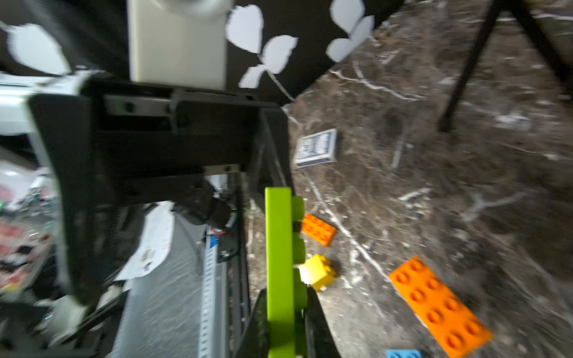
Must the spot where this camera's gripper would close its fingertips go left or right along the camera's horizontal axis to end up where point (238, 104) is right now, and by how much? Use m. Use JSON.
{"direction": "left", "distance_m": 0.029}

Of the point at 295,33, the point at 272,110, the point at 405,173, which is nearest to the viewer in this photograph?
the point at 272,110

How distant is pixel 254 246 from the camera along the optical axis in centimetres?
42.9

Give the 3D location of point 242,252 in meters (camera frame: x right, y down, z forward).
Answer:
(-0.091, 0.140, 0.441)

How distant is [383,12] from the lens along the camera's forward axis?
21.48 inches

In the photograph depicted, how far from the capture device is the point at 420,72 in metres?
0.380

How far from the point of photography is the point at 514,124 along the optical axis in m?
0.257

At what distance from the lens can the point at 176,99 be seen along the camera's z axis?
0.113m

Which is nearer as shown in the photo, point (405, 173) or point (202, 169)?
point (202, 169)

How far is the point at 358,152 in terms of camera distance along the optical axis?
38.0 cm

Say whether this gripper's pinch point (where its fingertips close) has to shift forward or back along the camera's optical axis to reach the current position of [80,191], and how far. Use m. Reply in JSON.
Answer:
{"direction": "back", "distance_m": 0.022}

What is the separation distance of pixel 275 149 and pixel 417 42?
0.484 meters

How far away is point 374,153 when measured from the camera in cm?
36.0

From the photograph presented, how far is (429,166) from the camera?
0.966ft

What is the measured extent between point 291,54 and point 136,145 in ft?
1.872

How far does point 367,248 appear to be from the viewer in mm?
294

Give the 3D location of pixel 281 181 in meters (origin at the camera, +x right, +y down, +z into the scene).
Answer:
(-0.001, -0.001, 0.113)

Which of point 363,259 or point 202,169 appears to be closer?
point 202,169

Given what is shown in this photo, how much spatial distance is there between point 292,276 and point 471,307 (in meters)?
0.250

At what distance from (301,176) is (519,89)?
1.130 feet

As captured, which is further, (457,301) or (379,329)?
(379,329)

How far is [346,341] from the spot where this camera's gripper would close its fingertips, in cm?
22.8

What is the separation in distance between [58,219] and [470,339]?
24.0 cm

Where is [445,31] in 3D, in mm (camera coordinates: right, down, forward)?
(315, -278, 390)

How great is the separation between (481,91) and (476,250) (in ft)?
0.741

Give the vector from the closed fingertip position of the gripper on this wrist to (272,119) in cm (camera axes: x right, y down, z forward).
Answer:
(-0.8, -9.0, 3.6)

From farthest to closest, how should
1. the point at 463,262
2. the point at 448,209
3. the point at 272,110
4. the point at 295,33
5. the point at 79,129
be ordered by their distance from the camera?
the point at 295,33, the point at 448,209, the point at 463,262, the point at 272,110, the point at 79,129
